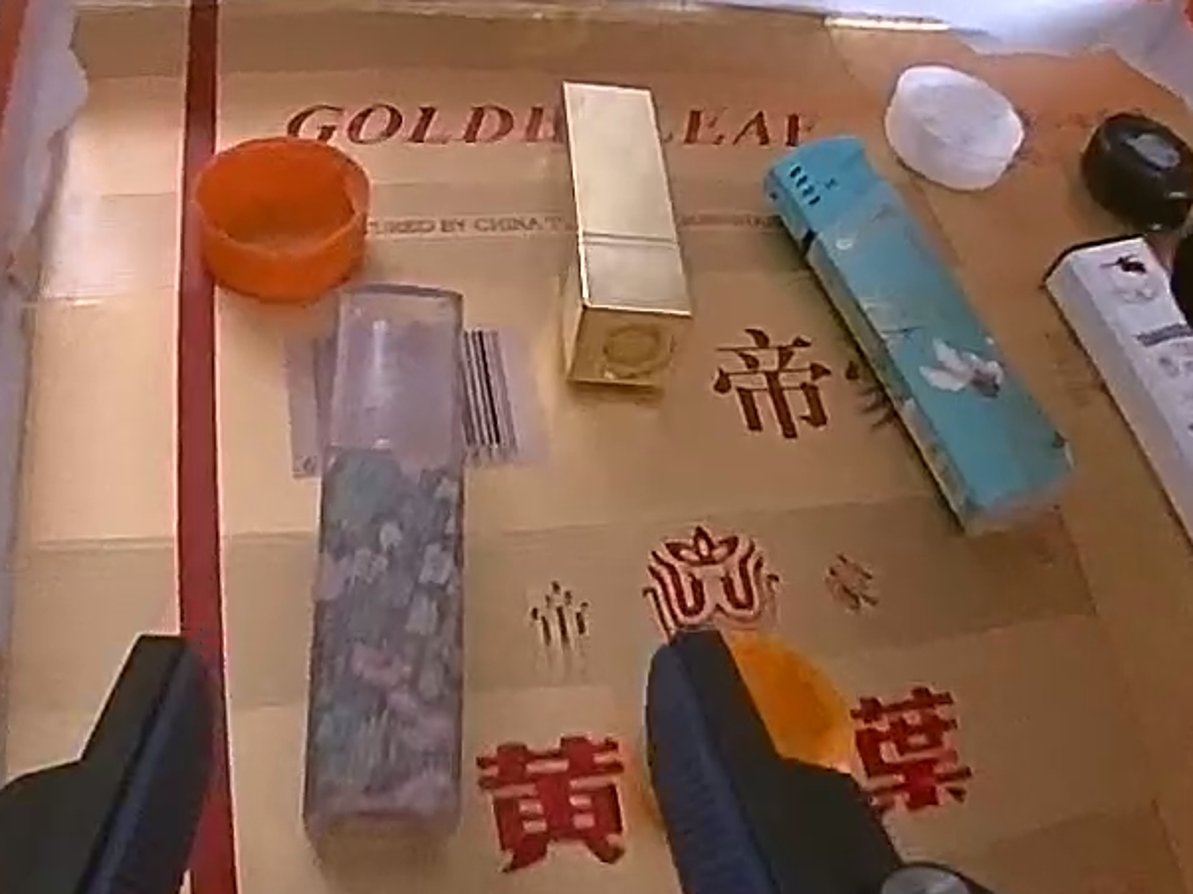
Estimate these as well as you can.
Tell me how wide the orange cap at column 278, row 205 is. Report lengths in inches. ~1.1 inches
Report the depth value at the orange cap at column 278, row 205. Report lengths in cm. ~21.5 centimeters
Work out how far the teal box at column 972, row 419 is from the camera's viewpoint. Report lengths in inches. ~7.6 inches
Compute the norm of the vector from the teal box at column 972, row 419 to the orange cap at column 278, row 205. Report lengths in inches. ~5.0 inches
